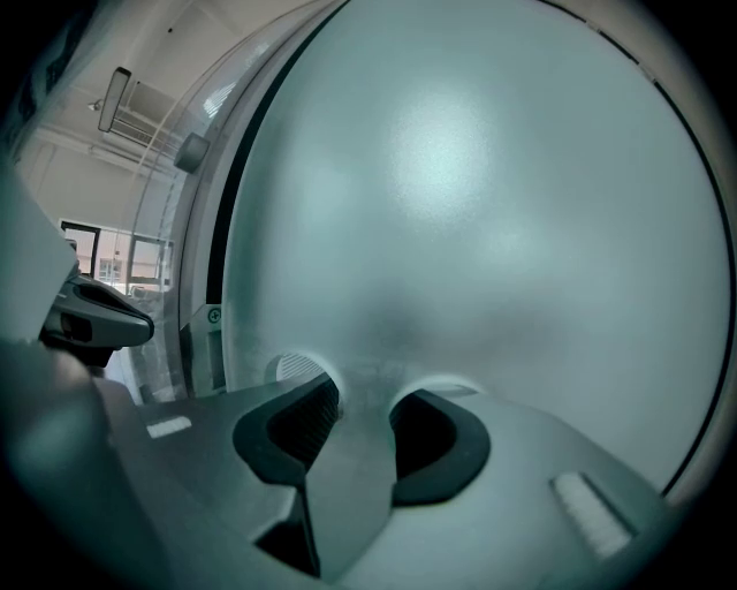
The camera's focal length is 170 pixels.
Estimate, in the real 3D scene, the distance from pixel x=249, y=279 to pixel x=447, y=135.
(A) 0.382 m
(B) 0.184 m
(C) 0.265 m

(B)

Estimate, in the real 3D scene, the distance from pixel x=502, y=272 to pixel x=508, y=275. (Unit: m)

0.005 m

Estimate, in the real 3D scene, the distance from pixel x=460, y=251 to pixel x=281, y=209.
(A) 0.084 m
(B) 0.280 m
(C) 0.188 m
(D) 0.125 m

(D)

What depth does the camera see pixel x=314, y=269 at?
(A) 0.059 m
(B) 0.017 m
(C) 0.110 m
(D) 0.032 m

(C)

depth check: pixel x=249, y=279 vs pixel x=502, y=272, which is farther
(A) pixel x=502, y=272
(B) pixel x=249, y=279

(B)

Give me the depth of pixel x=281, y=209.
(A) 0.054 m
(B) 0.078 m
(C) 0.113 m

(C)

please estimate depth for pixel x=508, y=275
(A) 0.057 m
(B) 0.093 m

(B)

